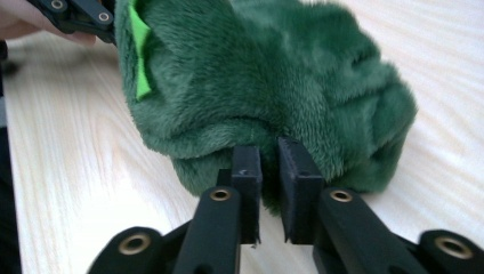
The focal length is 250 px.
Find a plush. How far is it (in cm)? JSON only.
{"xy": [274, 86], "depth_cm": 9.5}
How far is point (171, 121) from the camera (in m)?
0.091
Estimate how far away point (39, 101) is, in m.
0.221
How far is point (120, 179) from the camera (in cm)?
16.1
